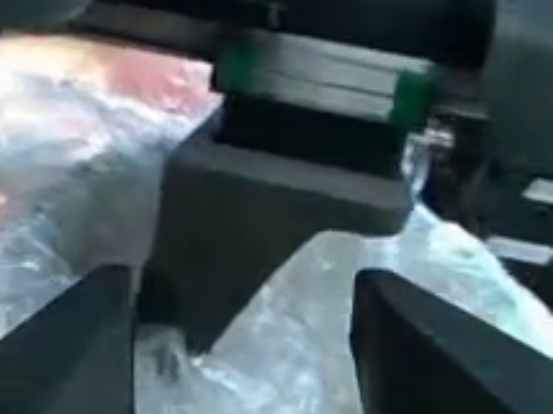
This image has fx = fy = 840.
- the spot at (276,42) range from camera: 0.117 meters.
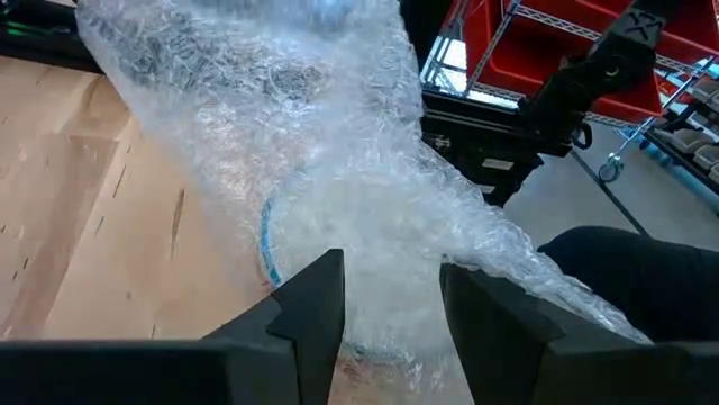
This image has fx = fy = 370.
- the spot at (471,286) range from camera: 0.082 meters.
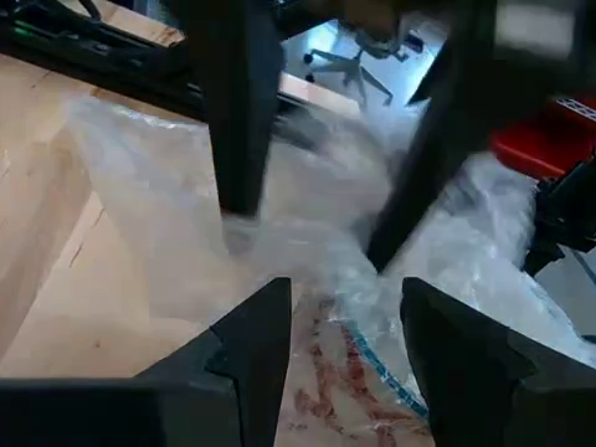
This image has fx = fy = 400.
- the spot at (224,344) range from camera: 0.067 meters.
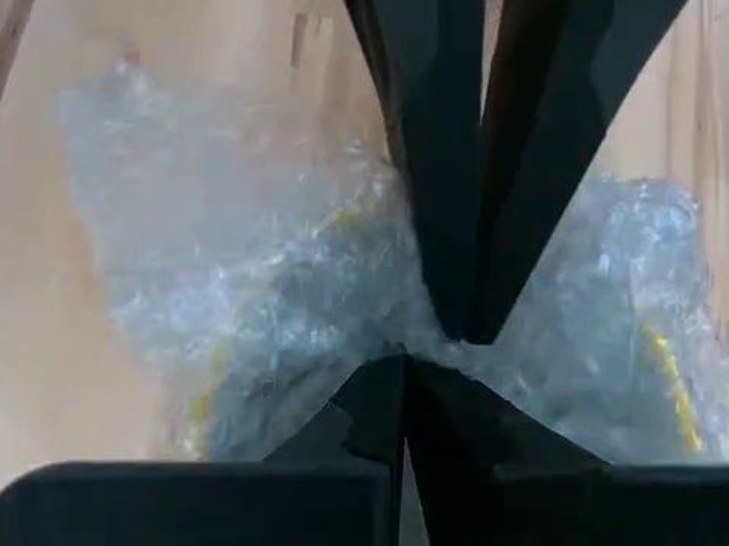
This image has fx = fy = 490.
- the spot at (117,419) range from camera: 0.180 meters.
